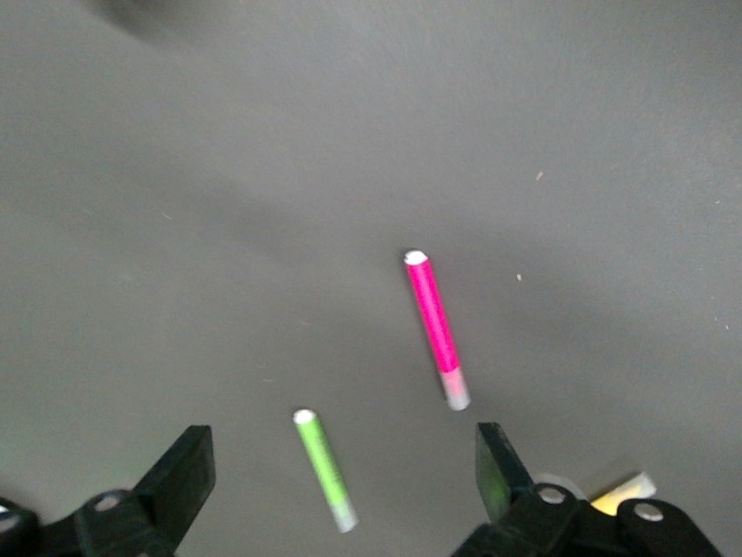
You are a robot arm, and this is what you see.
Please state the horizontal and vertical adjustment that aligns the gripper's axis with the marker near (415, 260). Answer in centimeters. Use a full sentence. The in-plane displacement from the gripper axis to the marker near (415, 260) amounts to 3.9 cm to the right and 6.5 cm up.
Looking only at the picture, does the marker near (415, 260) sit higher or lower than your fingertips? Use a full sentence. The marker near (415, 260) is higher in the picture.
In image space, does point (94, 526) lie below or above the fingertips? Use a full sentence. In the picture, point (94, 526) is below the fingertips.
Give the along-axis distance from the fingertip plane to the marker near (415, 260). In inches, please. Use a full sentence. Ignoring sideways offset, the marker near (415, 260) is ahead of the fingertips along the approach axis by 6.4 in.
